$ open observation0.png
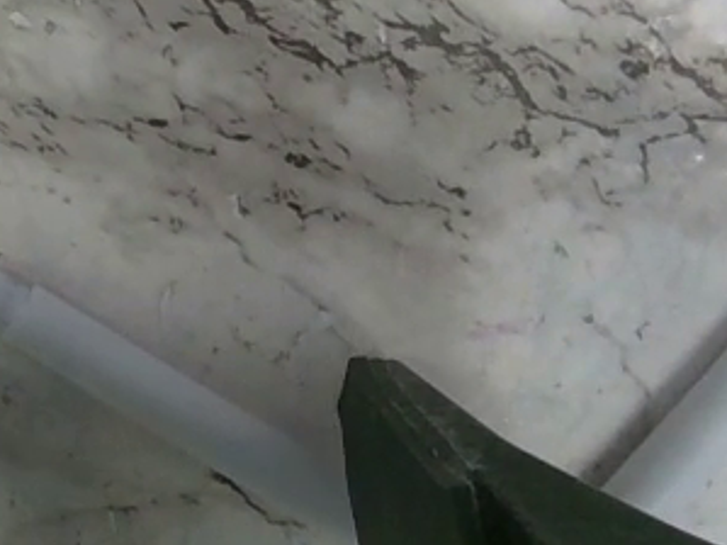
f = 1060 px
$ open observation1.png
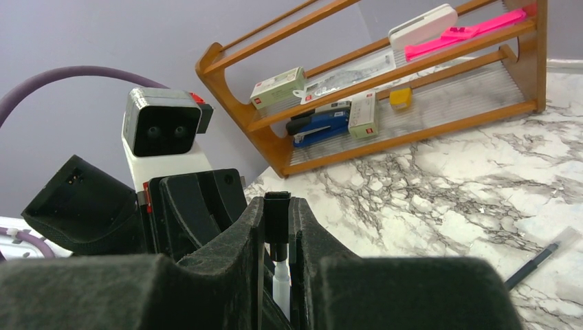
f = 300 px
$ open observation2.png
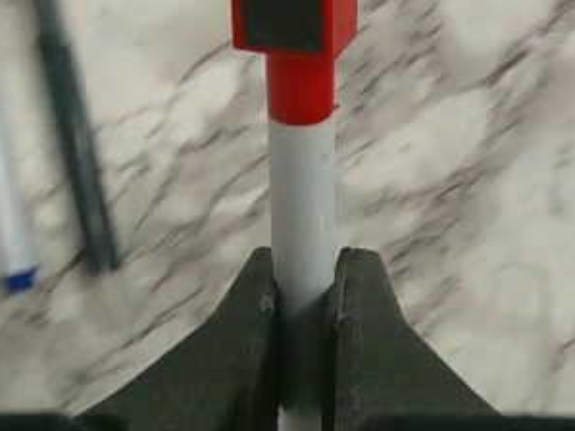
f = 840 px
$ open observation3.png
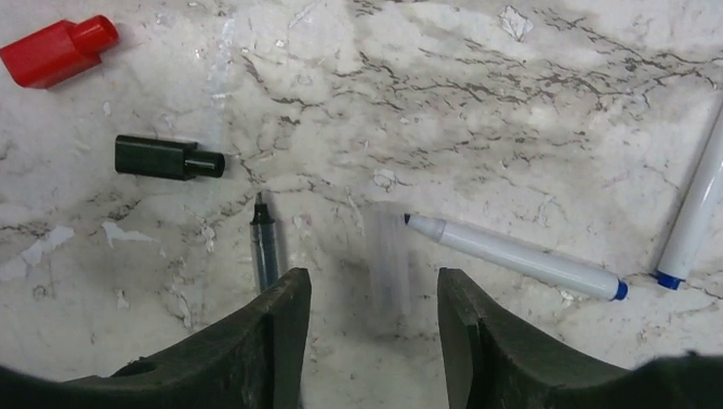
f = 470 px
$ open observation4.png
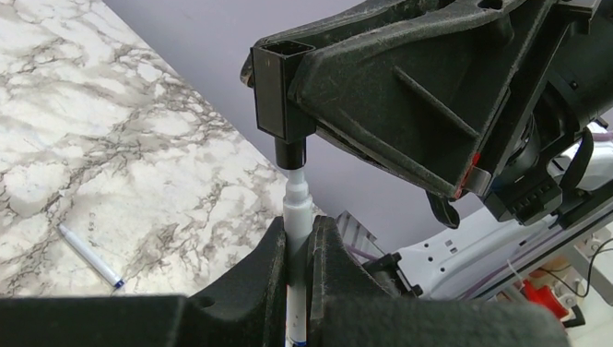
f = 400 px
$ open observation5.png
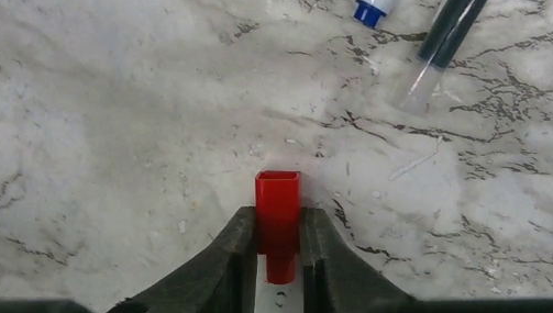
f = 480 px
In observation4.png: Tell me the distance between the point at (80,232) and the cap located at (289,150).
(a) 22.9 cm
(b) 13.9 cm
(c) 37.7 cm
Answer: (c)
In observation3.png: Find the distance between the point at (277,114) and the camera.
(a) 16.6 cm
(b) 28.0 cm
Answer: (a)
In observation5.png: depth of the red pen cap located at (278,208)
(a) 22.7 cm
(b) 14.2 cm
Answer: (b)
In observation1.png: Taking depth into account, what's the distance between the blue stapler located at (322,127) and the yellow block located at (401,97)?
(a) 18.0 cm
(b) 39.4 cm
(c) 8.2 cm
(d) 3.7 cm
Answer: (a)
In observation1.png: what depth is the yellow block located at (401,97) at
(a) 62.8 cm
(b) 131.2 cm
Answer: (a)
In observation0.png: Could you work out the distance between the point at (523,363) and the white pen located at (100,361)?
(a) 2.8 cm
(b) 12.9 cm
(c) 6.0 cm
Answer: (c)
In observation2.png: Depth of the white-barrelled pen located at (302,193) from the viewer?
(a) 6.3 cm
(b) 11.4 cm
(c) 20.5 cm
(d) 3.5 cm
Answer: (b)
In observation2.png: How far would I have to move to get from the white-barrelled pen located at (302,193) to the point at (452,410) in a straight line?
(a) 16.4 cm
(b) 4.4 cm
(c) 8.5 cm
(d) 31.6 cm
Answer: (b)
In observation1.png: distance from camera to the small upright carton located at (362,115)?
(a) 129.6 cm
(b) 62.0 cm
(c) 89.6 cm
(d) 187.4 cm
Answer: (b)
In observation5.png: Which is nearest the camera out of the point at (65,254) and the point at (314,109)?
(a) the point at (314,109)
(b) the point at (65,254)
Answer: (a)
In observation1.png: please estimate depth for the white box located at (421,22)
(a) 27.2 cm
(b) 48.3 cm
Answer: (b)
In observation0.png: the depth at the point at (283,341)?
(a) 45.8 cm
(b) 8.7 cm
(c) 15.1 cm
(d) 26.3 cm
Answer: (c)
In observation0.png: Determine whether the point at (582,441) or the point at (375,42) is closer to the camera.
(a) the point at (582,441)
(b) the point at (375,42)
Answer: (b)
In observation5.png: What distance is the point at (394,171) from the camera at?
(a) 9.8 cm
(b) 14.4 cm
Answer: (b)
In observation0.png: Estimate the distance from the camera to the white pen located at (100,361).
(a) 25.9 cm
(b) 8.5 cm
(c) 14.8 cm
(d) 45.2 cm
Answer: (c)
